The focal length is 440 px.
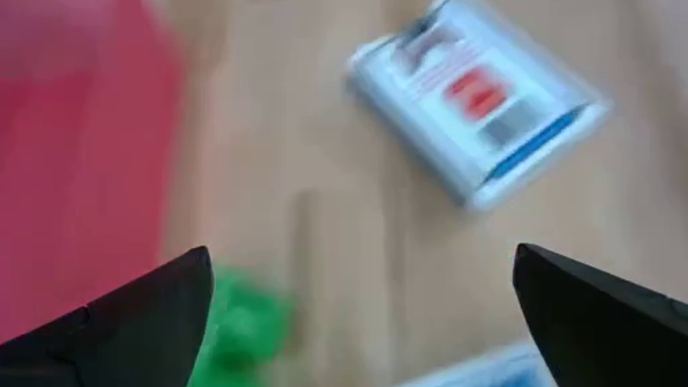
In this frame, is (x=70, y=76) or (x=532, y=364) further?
(x=70, y=76)

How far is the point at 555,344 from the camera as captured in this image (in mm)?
92

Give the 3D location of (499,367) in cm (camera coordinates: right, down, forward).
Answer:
(5.2, 5.8, 14.7)

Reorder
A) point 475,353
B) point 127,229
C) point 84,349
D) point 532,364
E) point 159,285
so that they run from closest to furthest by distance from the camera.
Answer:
point 84,349 < point 159,285 < point 532,364 < point 475,353 < point 127,229

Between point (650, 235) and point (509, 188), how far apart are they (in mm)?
57

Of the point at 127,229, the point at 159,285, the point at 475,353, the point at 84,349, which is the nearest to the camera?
the point at 84,349

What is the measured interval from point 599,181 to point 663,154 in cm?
2.8

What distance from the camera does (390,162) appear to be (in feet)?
0.672

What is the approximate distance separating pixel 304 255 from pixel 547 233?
10.1cm

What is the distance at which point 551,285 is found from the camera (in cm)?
9.3

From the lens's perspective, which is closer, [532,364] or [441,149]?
[532,364]

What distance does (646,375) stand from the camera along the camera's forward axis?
0.070m

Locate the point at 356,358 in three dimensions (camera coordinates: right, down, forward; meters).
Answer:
(0.005, 0.065, 0.173)

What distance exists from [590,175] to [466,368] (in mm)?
98

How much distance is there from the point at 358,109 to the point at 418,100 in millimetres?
38

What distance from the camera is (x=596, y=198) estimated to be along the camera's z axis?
0.598 feet

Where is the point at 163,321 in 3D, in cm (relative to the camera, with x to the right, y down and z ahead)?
(-3.3, 2.4, 8.0)

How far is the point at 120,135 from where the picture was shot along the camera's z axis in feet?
0.597

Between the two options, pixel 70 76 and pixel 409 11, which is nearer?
pixel 409 11

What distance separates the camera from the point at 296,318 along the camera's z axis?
0.603ft

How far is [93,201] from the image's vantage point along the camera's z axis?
6.48 inches

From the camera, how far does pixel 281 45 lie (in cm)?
24.6

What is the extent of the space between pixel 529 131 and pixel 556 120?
12 millimetres
